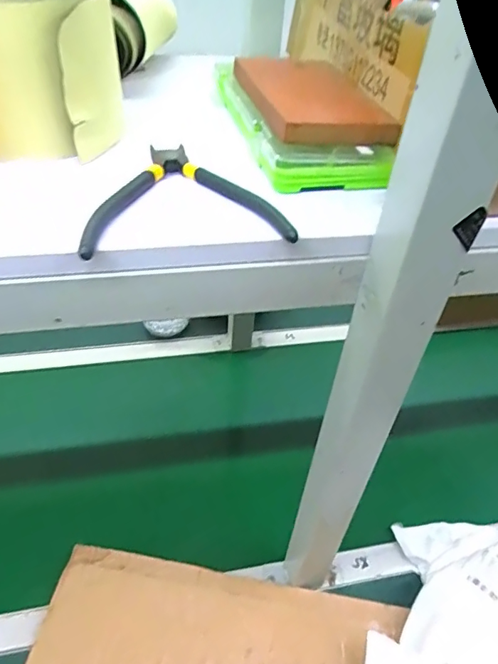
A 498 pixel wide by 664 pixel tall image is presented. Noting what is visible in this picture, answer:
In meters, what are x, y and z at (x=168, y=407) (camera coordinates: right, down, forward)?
(-0.161, 0.151, 0.981)

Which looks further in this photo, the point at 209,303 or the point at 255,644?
the point at 255,644

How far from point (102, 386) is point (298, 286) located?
68.1 cm

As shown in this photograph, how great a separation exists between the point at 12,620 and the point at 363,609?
1.366 feet

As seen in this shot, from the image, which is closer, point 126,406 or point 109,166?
point 109,166

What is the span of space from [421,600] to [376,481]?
583 mm

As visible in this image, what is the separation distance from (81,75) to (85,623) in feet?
1.885

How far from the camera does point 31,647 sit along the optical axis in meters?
0.554

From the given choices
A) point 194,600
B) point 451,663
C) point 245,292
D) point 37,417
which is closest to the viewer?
point 245,292

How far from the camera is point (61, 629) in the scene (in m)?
0.566

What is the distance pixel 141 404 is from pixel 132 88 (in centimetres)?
62.6

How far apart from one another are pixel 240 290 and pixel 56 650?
1.634ft

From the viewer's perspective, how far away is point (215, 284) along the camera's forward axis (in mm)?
312

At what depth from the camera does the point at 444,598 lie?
562 millimetres

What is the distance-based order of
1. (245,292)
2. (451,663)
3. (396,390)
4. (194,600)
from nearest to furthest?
(245,292)
(396,390)
(451,663)
(194,600)

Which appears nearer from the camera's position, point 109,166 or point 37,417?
point 109,166

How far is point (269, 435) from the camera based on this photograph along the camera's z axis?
788 millimetres

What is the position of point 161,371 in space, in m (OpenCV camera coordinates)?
(-0.167, 0.075, 0.931)

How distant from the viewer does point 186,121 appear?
48.5 cm

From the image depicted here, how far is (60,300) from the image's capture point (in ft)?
0.967

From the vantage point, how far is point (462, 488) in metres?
1.204

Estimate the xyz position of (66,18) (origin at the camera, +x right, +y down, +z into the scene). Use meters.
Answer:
(-0.107, -0.183, 0.286)

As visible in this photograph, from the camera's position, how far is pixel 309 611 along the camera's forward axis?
592 mm
